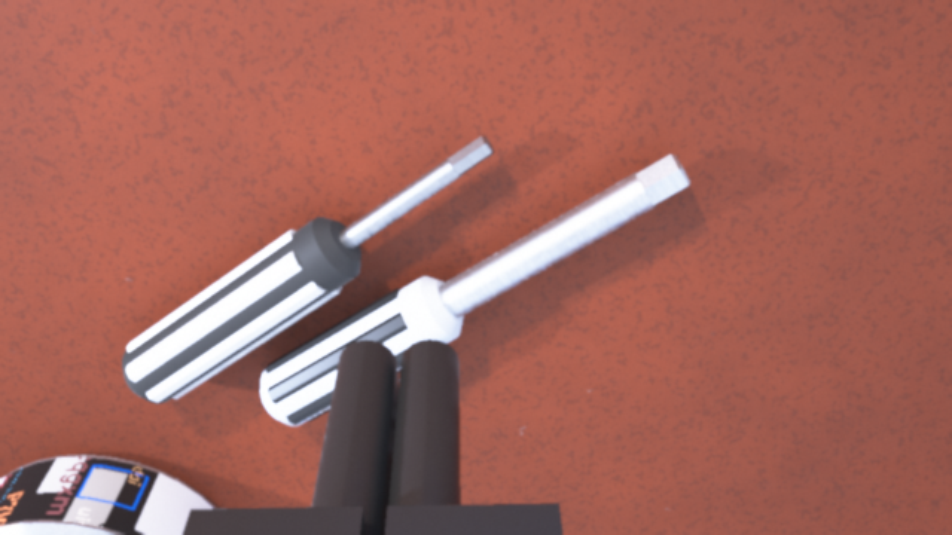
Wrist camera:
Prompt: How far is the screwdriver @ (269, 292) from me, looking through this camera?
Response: About 222 mm

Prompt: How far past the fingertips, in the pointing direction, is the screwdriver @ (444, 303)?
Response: About 81 mm

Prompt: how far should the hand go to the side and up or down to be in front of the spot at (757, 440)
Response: Right by 98 mm / down by 94 mm

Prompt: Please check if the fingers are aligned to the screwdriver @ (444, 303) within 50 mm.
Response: Yes

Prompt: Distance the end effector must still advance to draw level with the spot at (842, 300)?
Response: About 92 mm

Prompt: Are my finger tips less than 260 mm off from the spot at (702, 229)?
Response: Yes

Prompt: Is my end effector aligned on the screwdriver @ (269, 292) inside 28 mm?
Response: No

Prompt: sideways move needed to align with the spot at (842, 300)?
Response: Right by 113 mm

